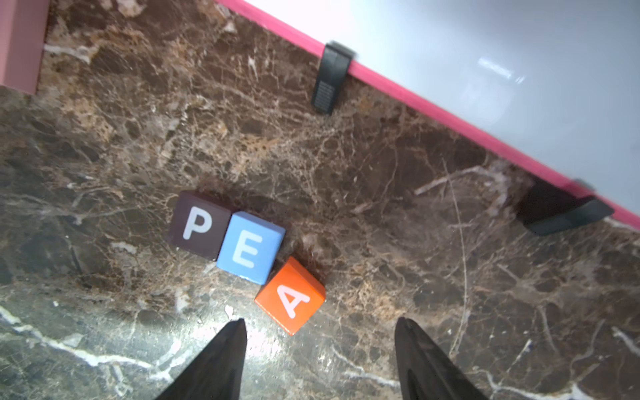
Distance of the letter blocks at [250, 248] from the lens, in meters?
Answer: 0.126 m.
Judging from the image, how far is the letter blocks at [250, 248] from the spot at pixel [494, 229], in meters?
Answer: 0.149 m.
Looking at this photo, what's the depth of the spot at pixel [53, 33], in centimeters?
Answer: 12.9 cm.
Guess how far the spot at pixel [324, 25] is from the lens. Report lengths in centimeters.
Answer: 9.8 cm.
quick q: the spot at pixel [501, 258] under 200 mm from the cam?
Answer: Yes.
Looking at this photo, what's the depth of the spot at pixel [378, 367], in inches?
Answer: 5.8 in.
